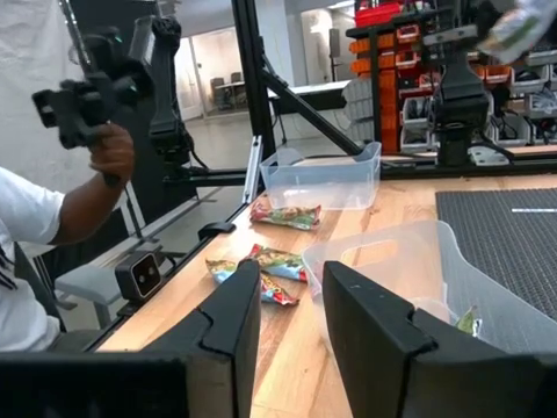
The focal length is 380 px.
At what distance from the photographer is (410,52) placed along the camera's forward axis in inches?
85.69

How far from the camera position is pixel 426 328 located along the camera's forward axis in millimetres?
67

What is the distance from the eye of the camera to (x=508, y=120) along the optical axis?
85.00 inches

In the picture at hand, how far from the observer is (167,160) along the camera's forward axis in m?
0.891

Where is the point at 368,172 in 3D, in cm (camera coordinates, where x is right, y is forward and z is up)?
(14.2, 60.8, 5.8)

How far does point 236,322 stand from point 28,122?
2.557 metres

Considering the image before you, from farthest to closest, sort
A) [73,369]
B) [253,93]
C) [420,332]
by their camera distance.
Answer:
[253,93], [420,332], [73,369]

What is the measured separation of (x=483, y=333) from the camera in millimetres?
305

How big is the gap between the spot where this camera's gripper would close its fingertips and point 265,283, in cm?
30.9

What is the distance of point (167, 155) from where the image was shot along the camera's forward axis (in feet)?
2.898

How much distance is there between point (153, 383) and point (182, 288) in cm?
44.5

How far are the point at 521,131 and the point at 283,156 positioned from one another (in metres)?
1.894

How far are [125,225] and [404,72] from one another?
2.206 m

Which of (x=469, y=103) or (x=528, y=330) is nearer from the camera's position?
(x=528, y=330)

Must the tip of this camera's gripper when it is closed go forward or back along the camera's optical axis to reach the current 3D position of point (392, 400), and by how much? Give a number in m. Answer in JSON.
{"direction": "back", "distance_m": 0.044}

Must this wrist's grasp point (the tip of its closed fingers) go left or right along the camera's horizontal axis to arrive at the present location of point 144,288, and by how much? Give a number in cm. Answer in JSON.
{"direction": "left", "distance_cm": 16.5}

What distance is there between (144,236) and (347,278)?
3062mm

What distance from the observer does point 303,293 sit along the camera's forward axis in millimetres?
419

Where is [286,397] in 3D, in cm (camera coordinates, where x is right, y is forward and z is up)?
(0.5, 28.7, -14.5)

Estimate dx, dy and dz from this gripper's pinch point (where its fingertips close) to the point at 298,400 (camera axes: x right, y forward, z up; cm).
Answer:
(1.1, 17.4, -12.6)

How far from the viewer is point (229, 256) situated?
52.6 centimetres

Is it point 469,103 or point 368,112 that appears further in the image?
point 368,112

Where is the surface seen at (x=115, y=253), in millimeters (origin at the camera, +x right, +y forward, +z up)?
(-1196, 2657, -327)

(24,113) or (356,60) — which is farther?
(356,60)

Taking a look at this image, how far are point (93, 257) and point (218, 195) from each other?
4.221 ft

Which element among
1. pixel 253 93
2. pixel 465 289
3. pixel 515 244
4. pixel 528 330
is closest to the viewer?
pixel 528 330

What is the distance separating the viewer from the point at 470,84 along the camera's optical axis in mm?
632
